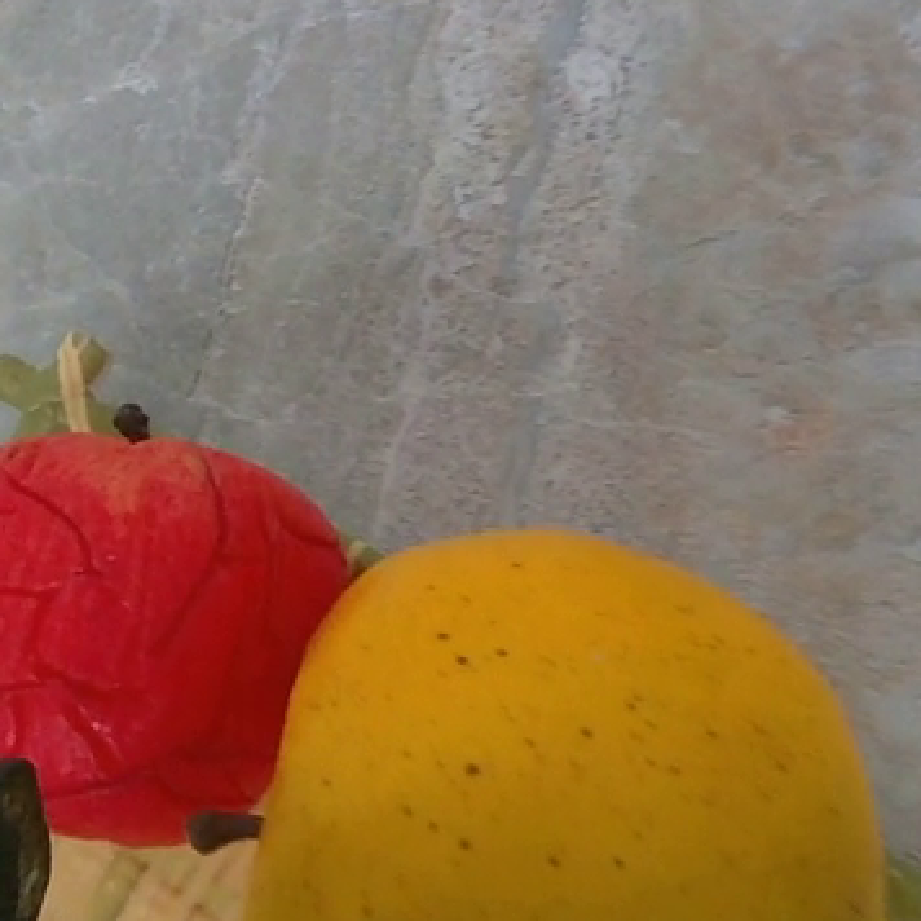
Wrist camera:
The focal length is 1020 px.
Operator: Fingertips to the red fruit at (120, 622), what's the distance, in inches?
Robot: approximately 2.4 in
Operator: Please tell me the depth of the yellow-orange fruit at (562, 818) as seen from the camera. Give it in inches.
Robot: approximately 3.6 in
